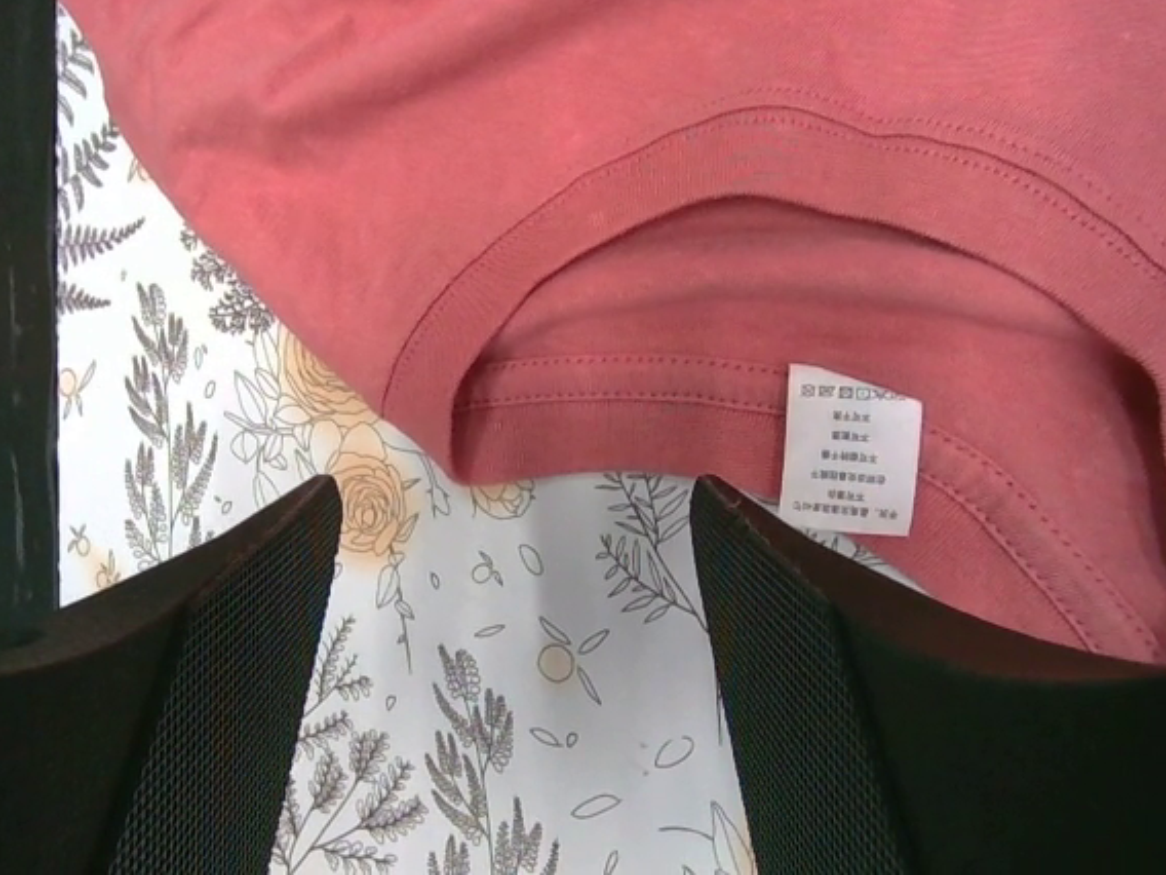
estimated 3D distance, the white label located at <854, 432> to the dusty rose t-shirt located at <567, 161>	88 millimetres
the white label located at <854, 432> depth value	169 millimetres
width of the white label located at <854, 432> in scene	26 millimetres
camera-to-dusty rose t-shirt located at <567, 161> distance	188 millimetres
